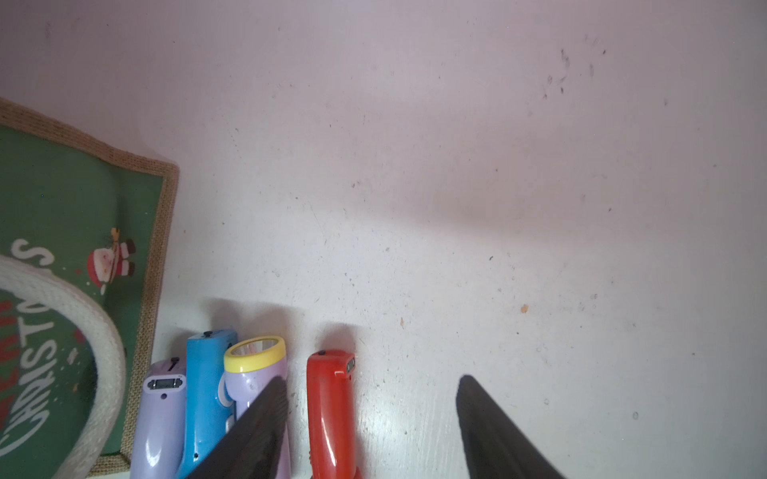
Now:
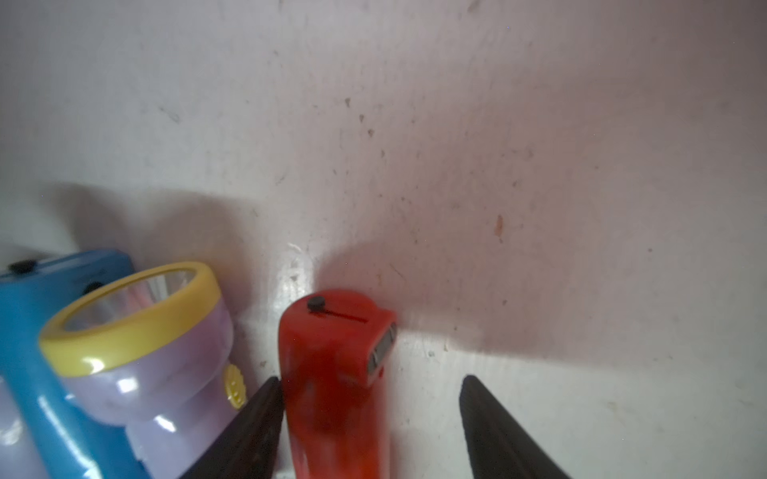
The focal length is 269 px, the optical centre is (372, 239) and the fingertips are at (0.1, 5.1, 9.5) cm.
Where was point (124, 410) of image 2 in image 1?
[242, 393]
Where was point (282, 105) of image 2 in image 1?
[321, 273]
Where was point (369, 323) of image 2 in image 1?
[346, 355]
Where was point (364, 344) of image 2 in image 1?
[343, 359]
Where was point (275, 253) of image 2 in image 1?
[309, 333]
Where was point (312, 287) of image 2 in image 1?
[322, 348]
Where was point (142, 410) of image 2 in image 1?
[249, 395]
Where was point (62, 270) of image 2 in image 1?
[221, 336]
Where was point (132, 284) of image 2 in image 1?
[250, 343]
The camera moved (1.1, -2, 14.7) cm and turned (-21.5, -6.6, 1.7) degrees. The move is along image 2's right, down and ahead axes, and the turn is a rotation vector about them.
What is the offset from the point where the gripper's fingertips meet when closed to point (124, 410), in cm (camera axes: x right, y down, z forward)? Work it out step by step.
Same point in image 1: (242, 393)
Lens distortion: small
Corrected for the turn = (242, 393) rotated by (21.5, 6.6, -1.7) degrees = (294, 277)
Parallax in x = 294 - 124 = 170 px
Pixels from centre = 294 - 372 = -78 px
Depth = (focal length × move right - pixels from centre × move ahead) / parallax = (269 × 1.1 - (-78) × 14.7) / 170 = (295.9 - (-1146.6)) / 170 = 1442.5 / 170 = 8.5 cm
Right of the camera ≈ -7.9 cm
Down from the camera ≈ 5.1 cm
Offset = (right, down, depth) - fingertips = (-7.9, 5.1, 8.5) - (0.1, 5.1, 9.5) = (-8.0, 0.0, -1.0) cm
Would closing now pinch that exact spot? no
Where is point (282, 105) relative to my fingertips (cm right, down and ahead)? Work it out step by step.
Same point in image 1: (321, 273)
Lens distortion: small
Corrected for the turn = (321, 273) rotated by (21.5, 6.6, -1.7) degrees = (352, 172)
Parallax in x = 352 - 282 = 70 px
Pixels from centre = 352 - 372 = -20 px
Depth = (focal length × move right - pixels from centre × move ahead) / parallax = (269 × 1.1 - (-20) × 14.7) / 70 = (295.9 - (-294)) / 70 = 589.9 / 70 = 8.4 cm
Right of the camera ≈ -2.8 cm
Down from the camera ≈ -3.9 cm
Offset = (right, down, depth) - fingertips = (-2.8, -3.9, 8.4) - (0.1, 5.1, 9.5) = (-2.9, -9.0, -1.1) cm
Would closing now pinch that exact spot? no
